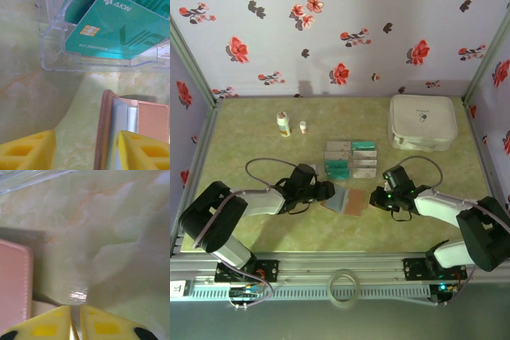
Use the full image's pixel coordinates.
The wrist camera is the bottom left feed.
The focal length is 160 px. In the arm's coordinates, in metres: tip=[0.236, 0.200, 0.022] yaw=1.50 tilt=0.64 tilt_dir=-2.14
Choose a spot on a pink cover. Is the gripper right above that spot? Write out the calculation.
Pink cover: pixel (6, 286)
Going straight down, the gripper lands at: (84, 304)
Error right in the picture ≈ -0.060 m
Error up in the picture ≈ 0.006 m
Picture right, in the arm's axes = (cos(yaw), sin(yaw)) = (cos(1.50), sin(1.50)) = (0.071, 0.997)
Picture up, in the arm's axes = (-sin(yaw), cos(yaw)) = (-0.997, 0.071)
Move = error right × picture right + error up × picture up = -0.060 × (0.071, 0.997) + 0.006 × (-0.997, 0.071) = (-0.010, -0.059) m
Goal = tip + move = (0.236, 0.200) + (-0.010, -0.059) = (0.226, 0.141) m
Length of the move = √((-0.010)² + (-0.059)²) = 0.060 m
Lined up (within 0.02 m)? 0.060 ≥ 0.02, so no
